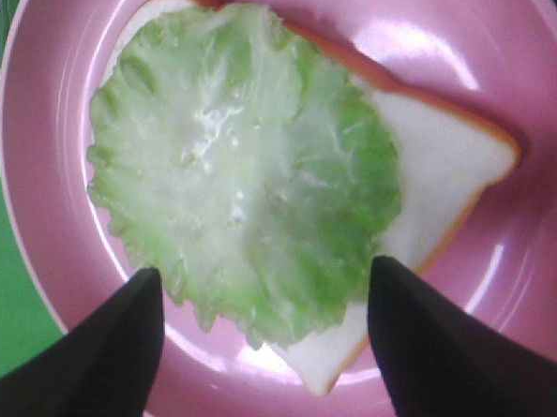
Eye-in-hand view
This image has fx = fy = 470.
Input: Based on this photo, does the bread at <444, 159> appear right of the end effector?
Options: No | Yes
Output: Yes
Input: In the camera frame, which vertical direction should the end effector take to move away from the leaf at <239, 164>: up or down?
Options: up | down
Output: down
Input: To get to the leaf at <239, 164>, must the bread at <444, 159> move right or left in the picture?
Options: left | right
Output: left
